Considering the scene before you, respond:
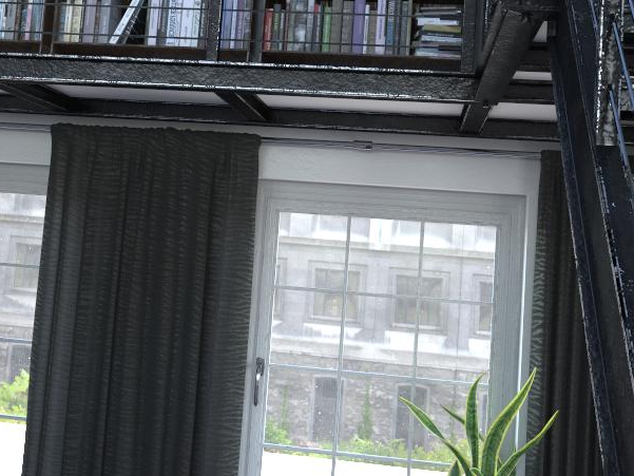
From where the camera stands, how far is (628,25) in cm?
173

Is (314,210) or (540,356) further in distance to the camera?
(314,210)

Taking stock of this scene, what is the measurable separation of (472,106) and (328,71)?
511mm

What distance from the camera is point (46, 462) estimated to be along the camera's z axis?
3985mm

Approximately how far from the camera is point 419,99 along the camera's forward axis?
120 inches

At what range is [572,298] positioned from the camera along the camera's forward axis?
149 inches

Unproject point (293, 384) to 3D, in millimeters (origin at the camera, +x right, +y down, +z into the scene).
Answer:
(-104, 635, 4157)

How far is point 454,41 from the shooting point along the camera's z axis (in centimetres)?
372

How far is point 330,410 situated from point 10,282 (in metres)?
1.58

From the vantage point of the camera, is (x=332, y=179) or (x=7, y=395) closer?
(x=332, y=179)

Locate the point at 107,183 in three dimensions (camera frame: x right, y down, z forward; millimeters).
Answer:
(-912, -237, 4016)

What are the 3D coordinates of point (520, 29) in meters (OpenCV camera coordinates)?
(0.44, -0.45, 2.02)

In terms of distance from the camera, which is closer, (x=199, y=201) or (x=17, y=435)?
(x=199, y=201)

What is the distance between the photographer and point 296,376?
13.6 ft

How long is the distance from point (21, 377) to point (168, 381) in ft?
2.61

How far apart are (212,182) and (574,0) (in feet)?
8.15

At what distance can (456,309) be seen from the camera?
4091 mm

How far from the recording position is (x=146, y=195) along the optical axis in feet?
13.0

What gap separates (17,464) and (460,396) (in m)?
2.01

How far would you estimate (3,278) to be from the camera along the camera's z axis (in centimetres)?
430

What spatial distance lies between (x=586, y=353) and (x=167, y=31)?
83.6 inches
